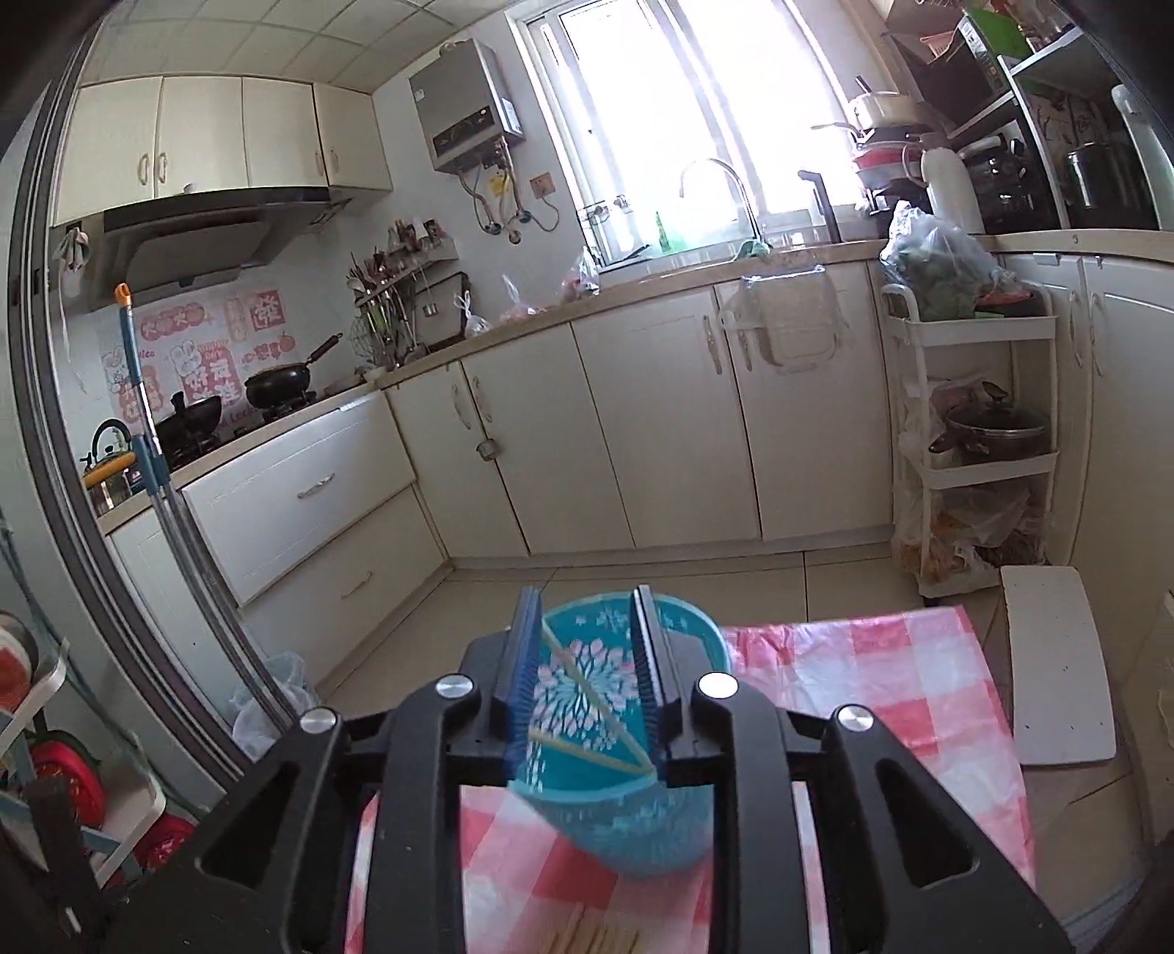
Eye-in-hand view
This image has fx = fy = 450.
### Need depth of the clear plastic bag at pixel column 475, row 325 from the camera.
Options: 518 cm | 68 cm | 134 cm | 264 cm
134 cm

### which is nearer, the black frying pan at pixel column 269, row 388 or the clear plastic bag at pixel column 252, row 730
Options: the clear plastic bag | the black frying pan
the clear plastic bag

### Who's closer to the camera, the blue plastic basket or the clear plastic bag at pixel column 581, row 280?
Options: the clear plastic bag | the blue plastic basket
the blue plastic basket

